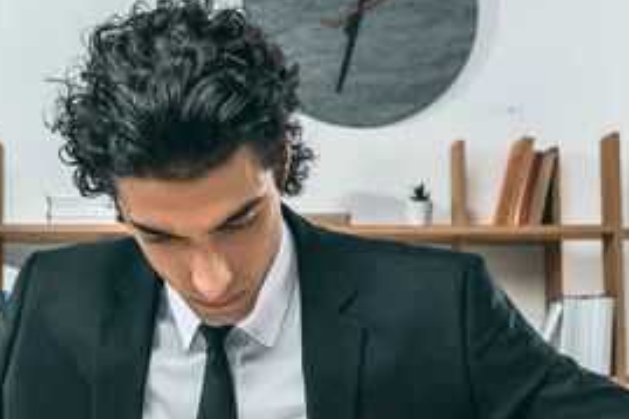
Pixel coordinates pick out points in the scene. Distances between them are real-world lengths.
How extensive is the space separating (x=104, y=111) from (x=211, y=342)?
31cm

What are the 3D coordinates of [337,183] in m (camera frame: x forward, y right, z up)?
(2.95, 0.05, 0.06)

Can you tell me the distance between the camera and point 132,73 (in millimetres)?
1406

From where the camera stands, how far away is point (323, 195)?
9.67 feet

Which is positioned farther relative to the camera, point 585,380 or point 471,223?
point 471,223

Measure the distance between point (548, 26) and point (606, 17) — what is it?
14cm

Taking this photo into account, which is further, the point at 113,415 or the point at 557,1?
the point at 557,1

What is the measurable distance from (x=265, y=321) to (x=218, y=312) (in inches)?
3.9

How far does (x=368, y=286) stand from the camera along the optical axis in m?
1.59

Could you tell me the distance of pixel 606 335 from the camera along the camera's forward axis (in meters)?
2.77

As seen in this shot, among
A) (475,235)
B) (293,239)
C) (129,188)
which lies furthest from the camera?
(475,235)

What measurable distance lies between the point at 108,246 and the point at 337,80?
137 centimetres

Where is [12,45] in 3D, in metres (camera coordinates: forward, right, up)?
(2.96, -0.71, 0.38)

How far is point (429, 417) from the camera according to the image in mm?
1542

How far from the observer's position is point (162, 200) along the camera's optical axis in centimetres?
132

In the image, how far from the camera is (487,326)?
158cm

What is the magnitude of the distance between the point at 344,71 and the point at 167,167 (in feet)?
5.57

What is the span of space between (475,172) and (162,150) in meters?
1.74

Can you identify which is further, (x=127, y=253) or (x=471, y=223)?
(x=471, y=223)

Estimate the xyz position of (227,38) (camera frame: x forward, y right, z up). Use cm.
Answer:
(149, -10, 20)

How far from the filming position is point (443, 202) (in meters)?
2.96

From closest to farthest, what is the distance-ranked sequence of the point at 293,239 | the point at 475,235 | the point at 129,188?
the point at 129,188 < the point at 293,239 < the point at 475,235

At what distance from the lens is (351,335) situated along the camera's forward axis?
154 cm
